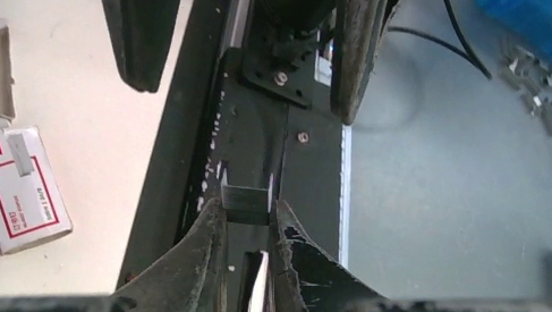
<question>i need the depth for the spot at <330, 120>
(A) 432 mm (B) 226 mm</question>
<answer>(A)</answer>
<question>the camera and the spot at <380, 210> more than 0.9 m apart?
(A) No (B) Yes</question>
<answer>(A)</answer>
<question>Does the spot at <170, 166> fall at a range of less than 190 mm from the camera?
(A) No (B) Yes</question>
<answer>(A)</answer>
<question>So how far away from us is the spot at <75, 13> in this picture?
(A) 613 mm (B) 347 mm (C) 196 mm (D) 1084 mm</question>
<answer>(B)</answer>
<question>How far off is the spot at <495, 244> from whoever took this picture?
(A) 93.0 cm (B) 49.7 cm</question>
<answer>(B)</answer>
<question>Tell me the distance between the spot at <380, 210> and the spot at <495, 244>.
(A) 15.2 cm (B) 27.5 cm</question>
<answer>(A)</answer>
